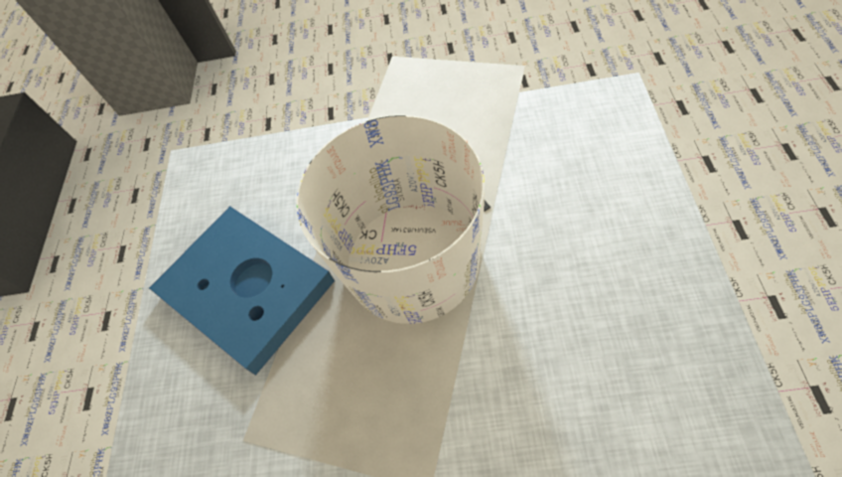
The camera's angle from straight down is 31 degrees.
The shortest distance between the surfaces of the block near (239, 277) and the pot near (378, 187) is 14 mm.
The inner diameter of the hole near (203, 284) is 15 mm.
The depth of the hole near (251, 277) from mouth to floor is 15 mm.
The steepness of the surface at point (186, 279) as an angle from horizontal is 0 degrees.
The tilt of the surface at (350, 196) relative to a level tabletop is 86 degrees.
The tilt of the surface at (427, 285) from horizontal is 86 degrees.
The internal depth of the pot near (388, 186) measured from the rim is 147 mm.
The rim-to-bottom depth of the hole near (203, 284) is 15 mm.
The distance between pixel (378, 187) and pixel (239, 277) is 198 mm.
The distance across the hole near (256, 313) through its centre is 18 mm.
